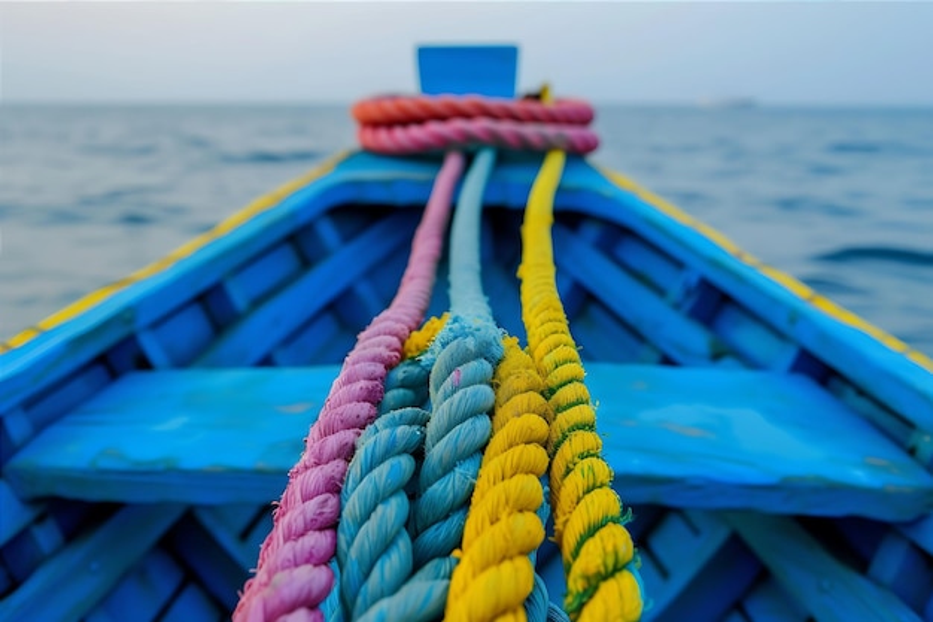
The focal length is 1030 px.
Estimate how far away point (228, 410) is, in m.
1.119
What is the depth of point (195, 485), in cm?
105.0
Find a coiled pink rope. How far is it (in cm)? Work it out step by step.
Location: (473, 126)
Edge pixels: (353, 114), (595, 134)
Apparent size = sqrt((595 - 353)**2 + (134 - 114)**2) = 243 px
Real size ~ 39.0 cm
Distance from the camera = focal length * real size / apparent size = 1030 * 39.0 / 243 = 165.3 cm
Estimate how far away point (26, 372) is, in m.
1.072
